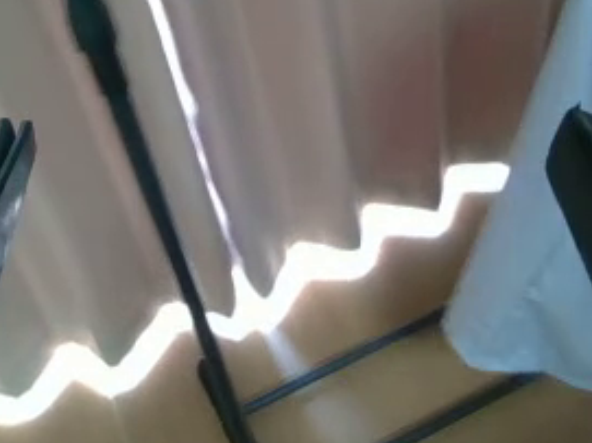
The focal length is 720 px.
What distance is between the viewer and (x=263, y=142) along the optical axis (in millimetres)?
1042

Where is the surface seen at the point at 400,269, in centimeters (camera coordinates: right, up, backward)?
(18.6, -8.5, -131.9)

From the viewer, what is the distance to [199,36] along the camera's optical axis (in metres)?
0.876

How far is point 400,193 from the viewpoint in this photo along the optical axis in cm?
128.3

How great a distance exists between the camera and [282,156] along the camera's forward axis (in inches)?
42.47

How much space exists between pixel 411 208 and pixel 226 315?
391 mm

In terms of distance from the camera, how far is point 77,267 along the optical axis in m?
1.045

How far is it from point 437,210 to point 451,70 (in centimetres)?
32.0

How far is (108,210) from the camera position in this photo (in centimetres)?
100.3

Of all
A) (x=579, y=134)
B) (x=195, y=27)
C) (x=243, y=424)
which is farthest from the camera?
(x=243, y=424)

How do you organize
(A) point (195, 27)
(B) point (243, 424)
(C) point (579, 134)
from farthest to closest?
1. (B) point (243, 424)
2. (A) point (195, 27)
3. (C) point (579, 134)

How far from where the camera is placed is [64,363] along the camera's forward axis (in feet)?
3.823

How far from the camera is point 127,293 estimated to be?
1.134m

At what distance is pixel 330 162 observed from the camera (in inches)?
44.82

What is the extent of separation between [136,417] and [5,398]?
22.1 centimetres

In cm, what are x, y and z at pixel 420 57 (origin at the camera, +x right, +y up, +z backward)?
(18.6, 25.0, -107.9)

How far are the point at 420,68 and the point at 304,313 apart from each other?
0.471 meters

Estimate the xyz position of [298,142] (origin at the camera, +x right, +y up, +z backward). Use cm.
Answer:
(0.1, 12.1, -107.6)

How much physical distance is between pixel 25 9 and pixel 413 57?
0.574 metres

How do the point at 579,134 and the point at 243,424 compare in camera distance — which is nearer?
the point at 579,134

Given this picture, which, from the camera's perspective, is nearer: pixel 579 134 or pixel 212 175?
pixel 579 134

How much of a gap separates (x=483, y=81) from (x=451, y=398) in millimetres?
510

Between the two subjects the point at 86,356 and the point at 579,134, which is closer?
the point at 579,134
